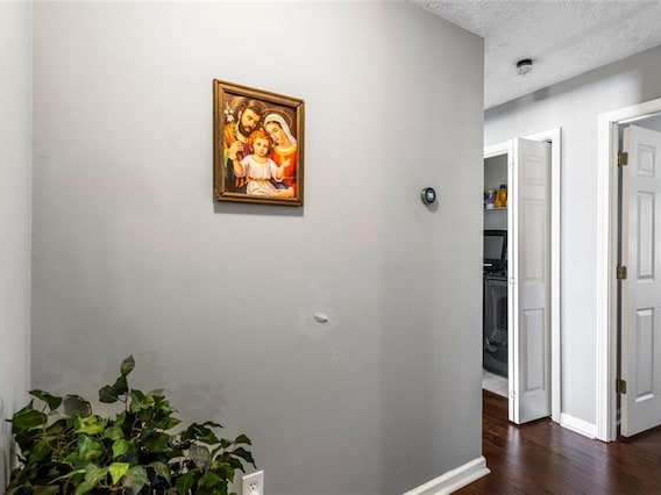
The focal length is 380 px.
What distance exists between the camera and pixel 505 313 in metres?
3.44

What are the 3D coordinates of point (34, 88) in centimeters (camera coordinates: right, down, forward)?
(-86, -46, 113)

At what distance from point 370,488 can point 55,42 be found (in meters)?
2.07

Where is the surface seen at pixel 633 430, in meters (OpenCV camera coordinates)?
(2.05, 1.24, 2.53)

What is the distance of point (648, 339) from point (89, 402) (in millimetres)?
3281

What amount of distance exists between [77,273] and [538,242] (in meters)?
2.86

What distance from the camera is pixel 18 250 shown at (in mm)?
1004

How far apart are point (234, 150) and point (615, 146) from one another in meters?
2.53

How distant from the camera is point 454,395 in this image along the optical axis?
204 centimetres

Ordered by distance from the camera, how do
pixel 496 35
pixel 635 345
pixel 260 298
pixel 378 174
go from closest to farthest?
pixel 260 298, pixel 378 174, pixel 496 35, pixel 635 345

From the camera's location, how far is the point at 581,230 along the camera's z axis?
105 inches

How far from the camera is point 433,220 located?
1945 mm

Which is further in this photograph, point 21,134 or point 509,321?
point 509,321

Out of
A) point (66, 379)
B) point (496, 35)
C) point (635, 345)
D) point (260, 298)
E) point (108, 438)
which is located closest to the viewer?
point (108, 438)

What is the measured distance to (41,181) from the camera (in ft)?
3.74

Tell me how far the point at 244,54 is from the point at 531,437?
9.41 feet

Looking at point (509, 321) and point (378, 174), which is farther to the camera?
point (509, 321)

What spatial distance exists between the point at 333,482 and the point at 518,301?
1.85 metres

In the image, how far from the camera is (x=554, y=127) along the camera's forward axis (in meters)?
2.84

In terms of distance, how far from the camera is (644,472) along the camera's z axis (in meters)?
2.14

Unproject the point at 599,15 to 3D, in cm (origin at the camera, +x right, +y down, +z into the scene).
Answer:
(142, -123, 198)

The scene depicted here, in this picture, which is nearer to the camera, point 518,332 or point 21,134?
point 21,134

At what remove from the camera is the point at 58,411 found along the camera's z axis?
1171 millimetres
